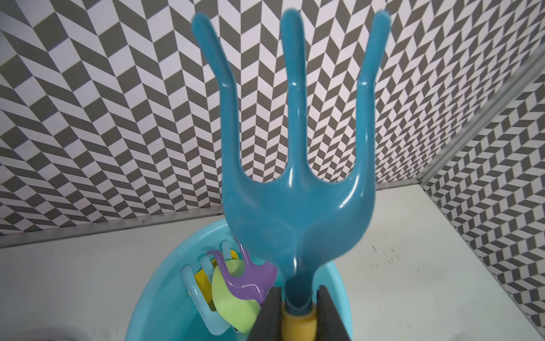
<question>Straight-line distance, the surface at x=454, y=20 to the surface at x=390, y=207?</question>
<answer>43.5 centimeters.</answer>
<question>distance the surface at x=80, y=104 and the surface at x=255, y=311</question>
<answer>34.1 centimeters.</answer>
<question>Now determine: the surface at x=310, y=22 or the surface at x=162, y=208, which is farther from the camera?</question>
<answer>The surface at x=162, y=208.</answer>
<question>does the surface at x=80, y=104 sit closer to the lens than the surface at x=188, y=200 does
Write 1 for yes and 0 for no.</question>
<answer>1</answer>
<question>Give me the depth of the surface at x=390, y=207.</question>
<answer>59.3 centimeters.</answer>
<question>Judging from the image, how far is the surface at x=162, y=208 from the surface at x=188, y=200?</question>
<answer>6.1 centimeters.</answer>
<question>Which one's nearer, the surface at x=454, y=20 or the surface at x=255, y=311?</question>
<answer>The surface at x=255, y=311.</answer>
